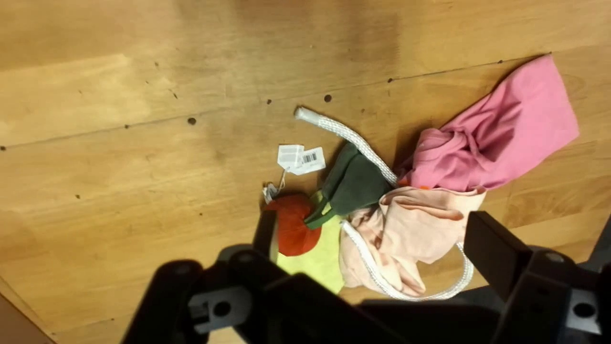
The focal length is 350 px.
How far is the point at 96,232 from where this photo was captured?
1.500ft

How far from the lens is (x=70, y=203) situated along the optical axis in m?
0.428

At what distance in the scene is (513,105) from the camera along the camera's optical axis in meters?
0.445

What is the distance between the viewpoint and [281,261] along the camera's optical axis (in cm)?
51.1

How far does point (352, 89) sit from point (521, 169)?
28.1cm

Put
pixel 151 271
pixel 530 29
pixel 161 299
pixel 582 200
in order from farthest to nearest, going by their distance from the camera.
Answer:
1. pixel 582 200
2. pixel 151 271
3. pixel 530 29
4. pixel 161 299

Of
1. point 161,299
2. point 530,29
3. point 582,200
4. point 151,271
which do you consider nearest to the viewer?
point 161,299

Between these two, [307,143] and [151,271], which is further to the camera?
[151,271]

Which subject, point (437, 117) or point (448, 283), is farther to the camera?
point (448, 283)

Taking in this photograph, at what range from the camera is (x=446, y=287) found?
2.166 feet

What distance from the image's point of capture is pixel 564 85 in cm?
46.5

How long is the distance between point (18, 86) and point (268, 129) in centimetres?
25.5

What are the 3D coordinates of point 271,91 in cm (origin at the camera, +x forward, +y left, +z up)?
(39.9, 4.0, 9.5)

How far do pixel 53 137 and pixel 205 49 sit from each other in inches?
7.68

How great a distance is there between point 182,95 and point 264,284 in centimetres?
33.3

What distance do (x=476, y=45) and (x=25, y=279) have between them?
2.147 feet

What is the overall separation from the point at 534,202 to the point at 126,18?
627 millimetres

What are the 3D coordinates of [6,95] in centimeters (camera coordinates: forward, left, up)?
(35.1, 30.1, 7.9)

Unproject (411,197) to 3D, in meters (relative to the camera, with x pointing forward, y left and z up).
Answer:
(0.443, -0.133, -0.029)

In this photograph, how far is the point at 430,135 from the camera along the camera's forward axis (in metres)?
0.429

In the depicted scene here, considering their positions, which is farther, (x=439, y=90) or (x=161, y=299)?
(x=439, y=90)

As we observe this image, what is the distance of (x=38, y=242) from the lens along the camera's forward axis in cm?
44.9

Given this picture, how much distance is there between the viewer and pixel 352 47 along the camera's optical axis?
389mm
